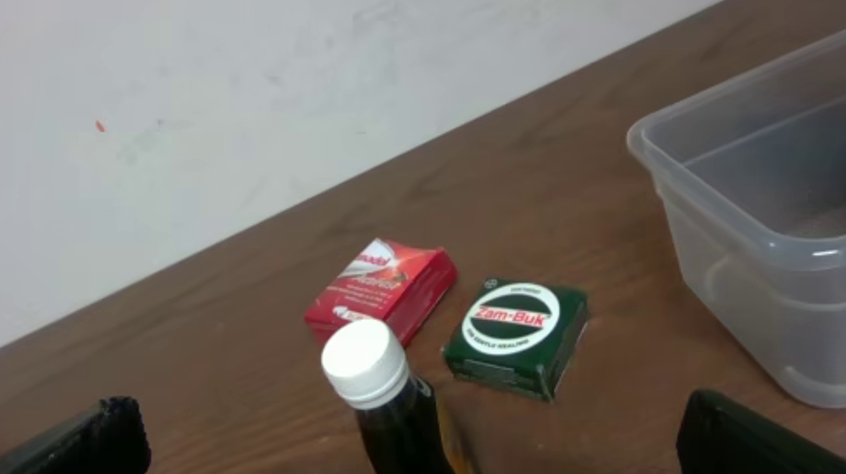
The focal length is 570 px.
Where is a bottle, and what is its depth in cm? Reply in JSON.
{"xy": [423, 464], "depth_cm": 22.4}
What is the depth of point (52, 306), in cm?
66.4
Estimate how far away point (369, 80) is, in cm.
60.3
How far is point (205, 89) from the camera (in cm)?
58.3
